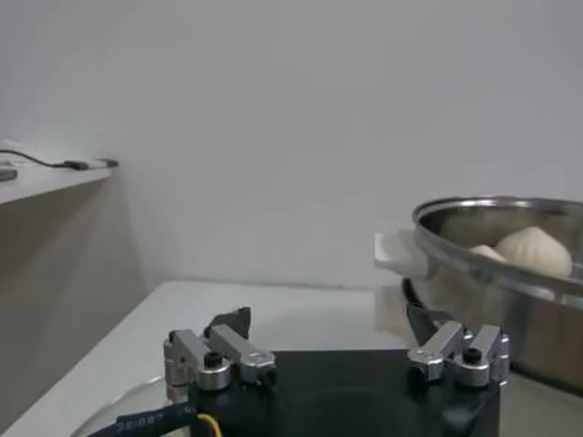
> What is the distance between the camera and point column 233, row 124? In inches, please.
It's about 26.7 in away.
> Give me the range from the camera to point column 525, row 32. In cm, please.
It's roughly 58.2 cm from the lens.
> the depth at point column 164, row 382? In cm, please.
Looks like 45.9 cm.
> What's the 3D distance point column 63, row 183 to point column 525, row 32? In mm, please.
I get 737 mm.
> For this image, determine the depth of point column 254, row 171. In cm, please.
About 69.2 cm.
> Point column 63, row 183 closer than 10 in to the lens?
No
